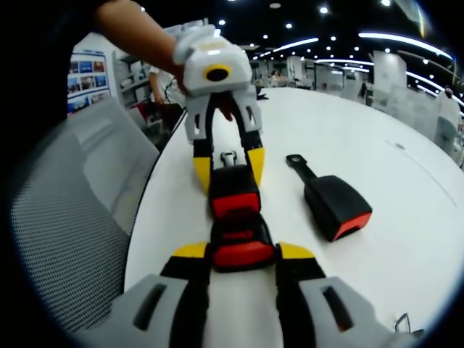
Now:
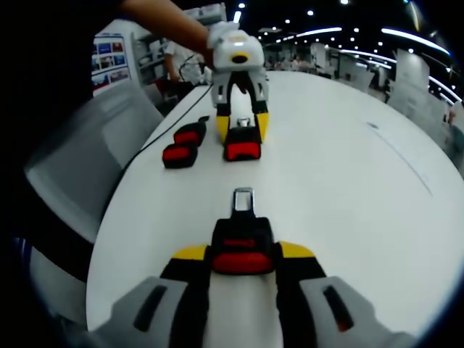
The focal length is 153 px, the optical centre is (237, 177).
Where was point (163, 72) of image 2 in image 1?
[145, 95]
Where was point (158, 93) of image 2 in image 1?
[141, 117]
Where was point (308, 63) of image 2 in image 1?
[286, 77]
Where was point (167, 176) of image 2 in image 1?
[231, 285]
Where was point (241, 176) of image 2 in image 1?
[355, 257]
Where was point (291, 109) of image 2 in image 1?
[329, 136]
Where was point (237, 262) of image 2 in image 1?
moved
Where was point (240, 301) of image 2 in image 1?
moved
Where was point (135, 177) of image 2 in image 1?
hidden
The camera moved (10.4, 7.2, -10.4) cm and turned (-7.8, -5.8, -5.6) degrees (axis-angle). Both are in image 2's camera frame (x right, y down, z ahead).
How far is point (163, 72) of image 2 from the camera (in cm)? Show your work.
Same point in image 1: (145, 95)
Lens distortion: too large to triangulate
Depth ~ 215.3 cm
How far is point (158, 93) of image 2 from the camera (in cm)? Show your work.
Same point in image 1: (141, 117)
Lens distortion: too large to triangulate
Depth ~ 182.7 cm
